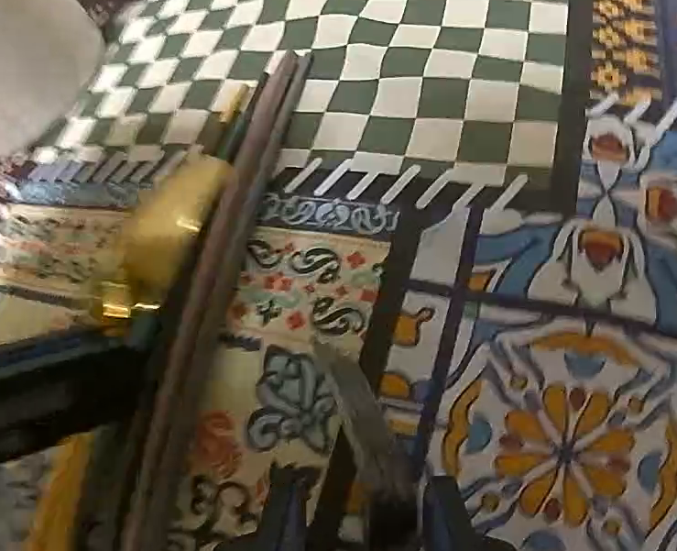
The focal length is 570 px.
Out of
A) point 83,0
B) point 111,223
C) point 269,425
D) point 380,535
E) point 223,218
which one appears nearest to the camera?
point 380,535

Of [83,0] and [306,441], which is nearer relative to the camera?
[306,441]

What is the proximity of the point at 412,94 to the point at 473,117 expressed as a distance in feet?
0.07

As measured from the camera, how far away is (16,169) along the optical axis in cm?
22.0

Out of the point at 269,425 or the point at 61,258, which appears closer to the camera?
the point at 269,425

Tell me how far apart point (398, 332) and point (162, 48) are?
16.4cm

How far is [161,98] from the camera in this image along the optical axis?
20.4 centimetres

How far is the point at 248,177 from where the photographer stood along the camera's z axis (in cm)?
17.0

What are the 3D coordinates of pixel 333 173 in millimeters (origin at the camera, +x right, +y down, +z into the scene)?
(-2, -30, 165)

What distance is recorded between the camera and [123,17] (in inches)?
9.61

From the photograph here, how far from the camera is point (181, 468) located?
0.14m

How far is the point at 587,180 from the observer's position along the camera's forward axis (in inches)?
5.52

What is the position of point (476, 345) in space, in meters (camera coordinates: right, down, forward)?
(0.033, 0.016, 0.133)

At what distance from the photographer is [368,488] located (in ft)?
0.39

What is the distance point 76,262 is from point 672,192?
188 mm

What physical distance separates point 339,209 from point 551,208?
0.06 m

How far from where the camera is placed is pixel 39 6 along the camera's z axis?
18.8cm

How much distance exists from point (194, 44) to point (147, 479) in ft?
0.55

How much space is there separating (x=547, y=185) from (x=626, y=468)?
0.246 ft

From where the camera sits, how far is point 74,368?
4.31 inches

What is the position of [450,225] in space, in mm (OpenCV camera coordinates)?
(29, -14, 148)

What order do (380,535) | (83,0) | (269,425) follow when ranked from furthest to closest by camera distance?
1. (83,0)
2. (269,425)
3. (380,535)

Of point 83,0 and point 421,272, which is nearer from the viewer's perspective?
point 421,272
